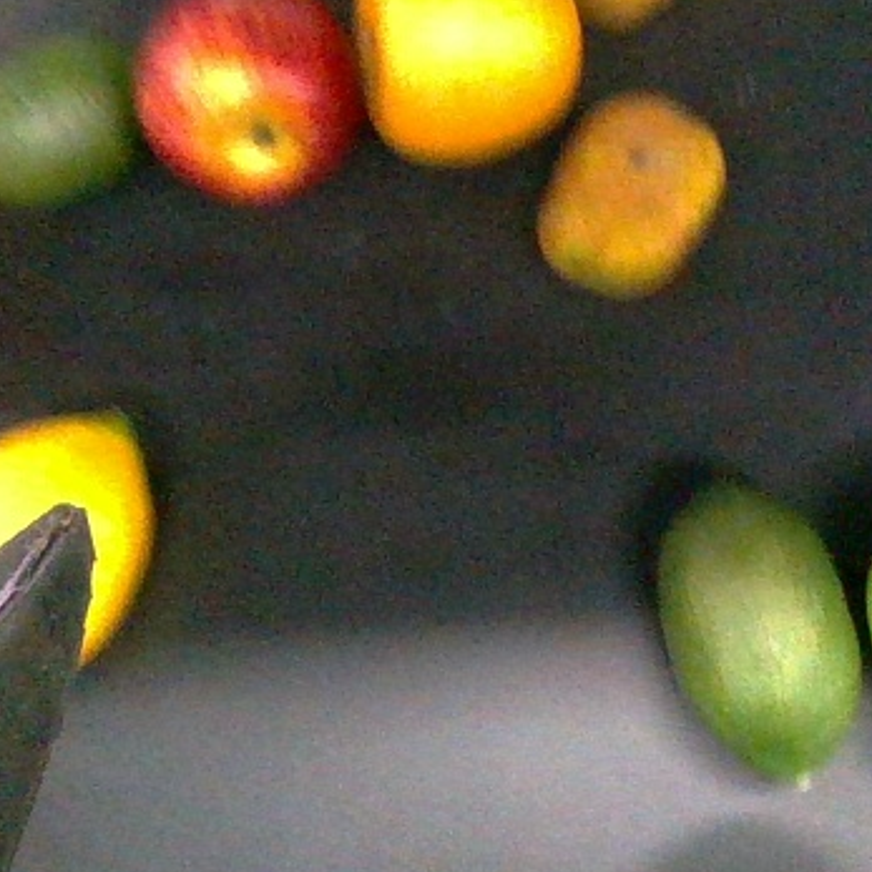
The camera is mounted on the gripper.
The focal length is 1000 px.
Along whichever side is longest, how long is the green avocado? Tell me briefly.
Around 78 millimetres, longest side.
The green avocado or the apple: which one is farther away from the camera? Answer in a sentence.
That's the apple.
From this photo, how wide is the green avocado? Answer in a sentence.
My estimate is 48 millimetres.
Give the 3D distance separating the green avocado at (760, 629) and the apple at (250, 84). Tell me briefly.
Straight line: 212 millimetres.
